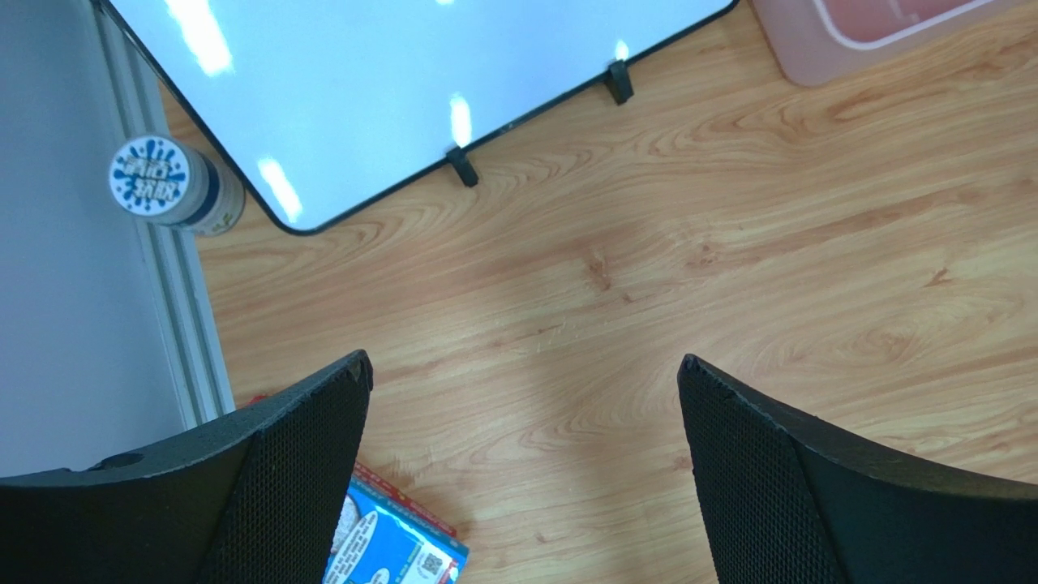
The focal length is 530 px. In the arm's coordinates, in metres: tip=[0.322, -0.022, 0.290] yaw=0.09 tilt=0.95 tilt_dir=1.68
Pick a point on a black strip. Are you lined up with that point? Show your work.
Black strip: pixel (535, 112)
Spot straight below the gripper: (533, 345)
Gap right in the picture ≈ 0.001 m
Gap up in the picture ≈ 0.186 m
Picture right, in the arm's axes = (cos(yaw), sin(yaw)) = (cos(0.09), sin(0.09)) = (0.996, 0.090)
Picture up, in the arm's axes = (-sin(yaw), cos(yaw)) = (-0.090, 0.996)
Move = gap right * picture right + gap up * picture up = 0.001 * (0.996, 0.090) + 0.186 * (-0.090, 0.996) = (-0.016, 0.185) m
Goal = tip + move = (0.322, -0.022) + (-0.016, 0.185) = (0.306, 0.163) m
Distance to move = sqrt((-0.016)^2 + 0.185^2) = 0.186 m
Lined up (within 0.02 m)? 0.186 >= 0.02, so no
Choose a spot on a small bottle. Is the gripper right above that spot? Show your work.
Small bottle: pixel (178, 189)
Spot straight below the gripper: (533, 345)
Gap right in the picture ≈ -0.257 m
Gap up in the picture ≈ 0.111 m
Picture right, in the arm's axes = (cos(yaw), sin(yaw)) = (cos(0.09), sin(0.09)) = (0.996, 0.090)
Picture up, in the arm's axes = (-sin(yaw), cos(yaw)) = (-0.090, 0.996)
Move = gap right * picture right + gap up * picture up = -0.257 * (0.996, 0.090) + 0.111 * (-0.090, 0.996) = (-0.266, 0.087) m
Goal = tip + move = (0.322, -0.022) + (-0.266, 0.087) = (0.056, 0.065) m
Distance to move = sqrt((-0.266)^2 + 0.087^2) = 0.280 m
Lined up (within 0.02 m)? 0.280 >= 0.02, so no
